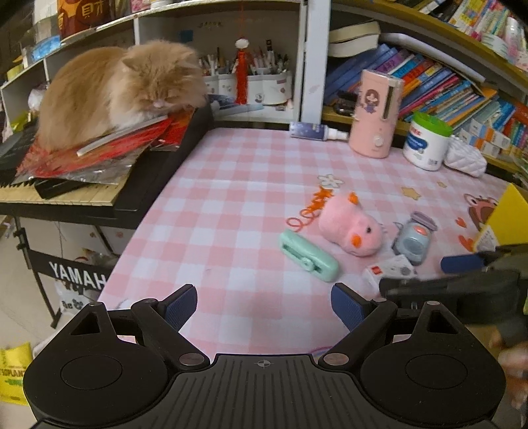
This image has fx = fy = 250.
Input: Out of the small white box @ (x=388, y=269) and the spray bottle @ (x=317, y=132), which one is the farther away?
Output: spray bottle
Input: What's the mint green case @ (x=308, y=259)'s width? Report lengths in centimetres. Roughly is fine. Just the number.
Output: 3
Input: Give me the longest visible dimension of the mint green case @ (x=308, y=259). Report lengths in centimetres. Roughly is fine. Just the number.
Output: 7
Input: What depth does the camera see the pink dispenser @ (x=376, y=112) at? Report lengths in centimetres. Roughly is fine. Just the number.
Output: 38
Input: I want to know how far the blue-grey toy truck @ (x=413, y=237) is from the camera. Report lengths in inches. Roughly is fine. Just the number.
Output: 9
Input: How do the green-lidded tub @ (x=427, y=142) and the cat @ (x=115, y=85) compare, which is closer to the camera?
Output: cat
